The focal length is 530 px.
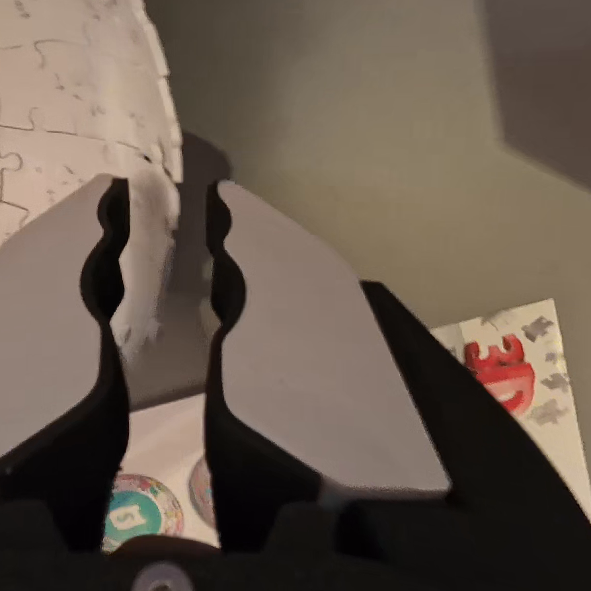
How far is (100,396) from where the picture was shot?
0.070 meters

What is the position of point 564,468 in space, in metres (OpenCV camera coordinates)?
(0.091, 0.060, 0.232)

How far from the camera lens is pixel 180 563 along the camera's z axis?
54 millimetres

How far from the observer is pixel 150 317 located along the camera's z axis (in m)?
0.138

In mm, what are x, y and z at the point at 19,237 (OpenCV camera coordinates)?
(-53, -11, 92)

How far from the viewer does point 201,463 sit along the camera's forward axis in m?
0.212

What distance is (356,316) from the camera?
9.2 centimetres

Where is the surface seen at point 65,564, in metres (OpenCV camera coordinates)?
(-0.023, 0.026, 0.051)

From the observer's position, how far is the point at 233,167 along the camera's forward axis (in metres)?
0.171

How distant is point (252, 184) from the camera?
0.175m

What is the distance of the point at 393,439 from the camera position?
0.076 metres

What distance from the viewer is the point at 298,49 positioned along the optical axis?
160mm
